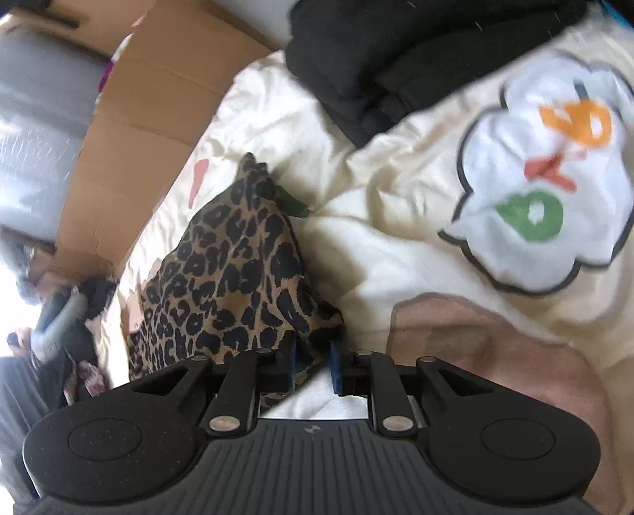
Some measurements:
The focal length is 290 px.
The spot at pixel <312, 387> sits 6.2 inches from the camera.
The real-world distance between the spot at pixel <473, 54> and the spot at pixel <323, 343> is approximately 7.4 inches.
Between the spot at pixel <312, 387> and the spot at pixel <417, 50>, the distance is 8.5 inches.
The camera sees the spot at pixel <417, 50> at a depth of 5.5 inches.
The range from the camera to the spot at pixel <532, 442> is 1.6 inches.
